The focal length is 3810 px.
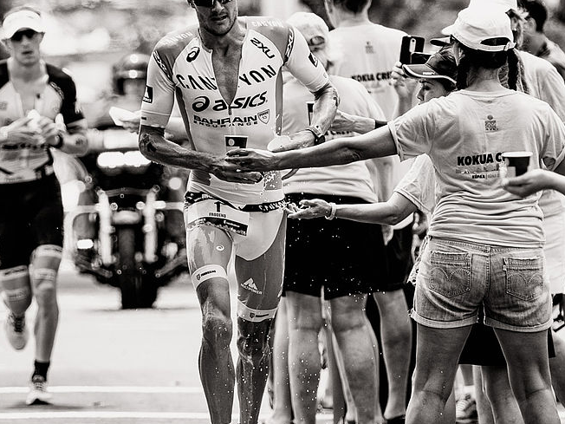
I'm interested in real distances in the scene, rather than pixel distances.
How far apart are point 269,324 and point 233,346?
1411cm

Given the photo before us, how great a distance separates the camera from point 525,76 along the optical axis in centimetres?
1845

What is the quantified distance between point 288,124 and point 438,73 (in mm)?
4015

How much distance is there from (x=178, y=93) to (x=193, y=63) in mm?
225

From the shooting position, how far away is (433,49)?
1828cm

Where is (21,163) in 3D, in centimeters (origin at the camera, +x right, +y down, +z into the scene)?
(-166, -31, 2425)

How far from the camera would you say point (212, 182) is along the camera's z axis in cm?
1711

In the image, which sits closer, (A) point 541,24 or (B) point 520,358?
(B) point 520,358

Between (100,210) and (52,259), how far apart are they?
15.4 meters

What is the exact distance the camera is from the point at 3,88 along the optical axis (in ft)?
79.9

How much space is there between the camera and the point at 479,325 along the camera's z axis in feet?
55.6

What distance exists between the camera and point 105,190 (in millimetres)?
39199

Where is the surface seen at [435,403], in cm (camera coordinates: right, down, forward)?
(63, 78, 1561)

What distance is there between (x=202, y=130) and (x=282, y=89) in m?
1.86

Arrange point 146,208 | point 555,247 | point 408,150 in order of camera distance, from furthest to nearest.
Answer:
point 146,208
point 555,247
point 408,150

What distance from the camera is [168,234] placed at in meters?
40.2

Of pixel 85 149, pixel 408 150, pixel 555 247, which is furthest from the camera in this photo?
pixel 85 149

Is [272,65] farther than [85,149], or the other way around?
[85,149]

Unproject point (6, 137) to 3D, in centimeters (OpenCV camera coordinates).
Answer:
(-171, -46, 2365)

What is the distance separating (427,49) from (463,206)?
8.72 metres

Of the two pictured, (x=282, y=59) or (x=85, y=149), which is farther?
(x=85, y=149)

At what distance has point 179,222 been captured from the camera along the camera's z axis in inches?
1581

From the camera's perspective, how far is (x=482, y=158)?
15271 mm
